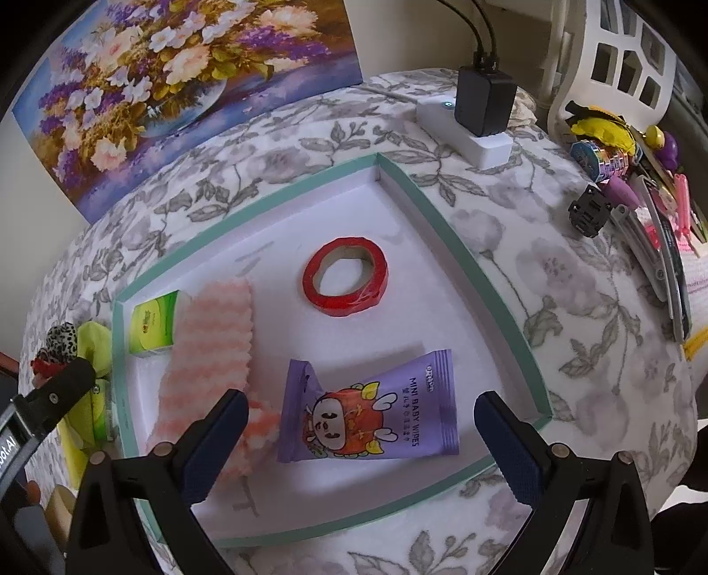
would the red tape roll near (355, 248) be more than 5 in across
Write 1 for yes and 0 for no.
0
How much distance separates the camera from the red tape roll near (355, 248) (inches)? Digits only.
7.2
